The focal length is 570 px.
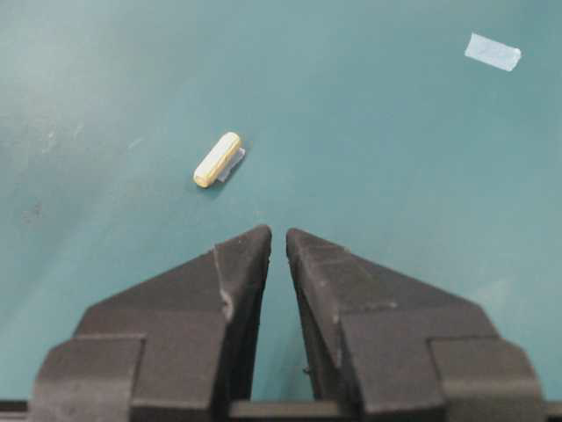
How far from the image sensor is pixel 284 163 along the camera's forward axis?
253mm

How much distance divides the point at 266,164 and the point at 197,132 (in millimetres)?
35

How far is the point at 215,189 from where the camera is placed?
0.24 m

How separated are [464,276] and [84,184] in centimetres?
16.1

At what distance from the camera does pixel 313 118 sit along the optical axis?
0.27m

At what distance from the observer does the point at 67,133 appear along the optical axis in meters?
0.24

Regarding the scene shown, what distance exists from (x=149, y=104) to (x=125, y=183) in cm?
4.4

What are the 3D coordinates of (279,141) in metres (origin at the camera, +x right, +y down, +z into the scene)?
(0.001, -0.035, 0.259)

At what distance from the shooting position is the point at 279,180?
0.25 meters

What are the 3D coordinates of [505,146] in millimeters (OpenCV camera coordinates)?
(110, -35, 276)

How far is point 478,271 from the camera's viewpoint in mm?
238

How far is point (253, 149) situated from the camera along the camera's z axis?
0.26m

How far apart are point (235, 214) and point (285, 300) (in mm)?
43

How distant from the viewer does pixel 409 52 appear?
299 mm

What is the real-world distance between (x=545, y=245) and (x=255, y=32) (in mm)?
172

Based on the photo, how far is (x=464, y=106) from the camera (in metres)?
0.28

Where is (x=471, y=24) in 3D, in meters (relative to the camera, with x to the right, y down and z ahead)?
(0.110, -0.110, 0.323)

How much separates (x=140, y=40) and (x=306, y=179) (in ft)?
0.35
